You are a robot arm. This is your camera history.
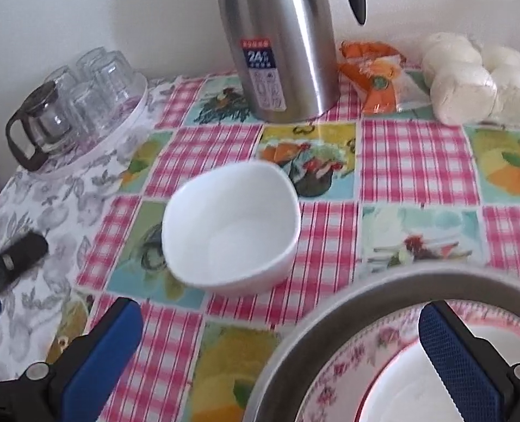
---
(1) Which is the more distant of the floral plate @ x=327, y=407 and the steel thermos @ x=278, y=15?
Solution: Farther: the steel thermos
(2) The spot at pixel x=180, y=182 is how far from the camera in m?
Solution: The depth is 0.381 m.
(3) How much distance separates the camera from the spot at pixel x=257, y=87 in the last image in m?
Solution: Roughly 0.376 m from the viewpoint.
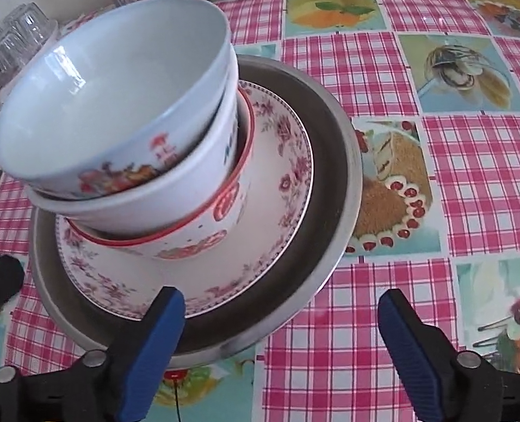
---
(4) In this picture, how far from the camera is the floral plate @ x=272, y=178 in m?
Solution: The camera is 0.214 m from the floral plate @ x=272, y=178.
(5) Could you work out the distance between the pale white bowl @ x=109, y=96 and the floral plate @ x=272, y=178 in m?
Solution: I'd say 0.113 m.
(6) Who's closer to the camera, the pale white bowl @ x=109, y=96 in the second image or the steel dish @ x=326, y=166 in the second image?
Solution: Closer: the pale white bowl
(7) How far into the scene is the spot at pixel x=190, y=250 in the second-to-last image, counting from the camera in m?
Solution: Looks like 0.288 m.
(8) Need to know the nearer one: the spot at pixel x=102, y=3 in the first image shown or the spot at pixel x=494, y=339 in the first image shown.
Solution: The spot at pixel x=494, y=339 in the first image shown, I think.
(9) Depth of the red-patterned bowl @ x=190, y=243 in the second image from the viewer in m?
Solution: Close to 0.156 m.
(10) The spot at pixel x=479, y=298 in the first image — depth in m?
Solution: That's 0.178 m.
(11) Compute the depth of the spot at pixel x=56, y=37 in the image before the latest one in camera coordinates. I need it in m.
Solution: The depth is 0.543 m.
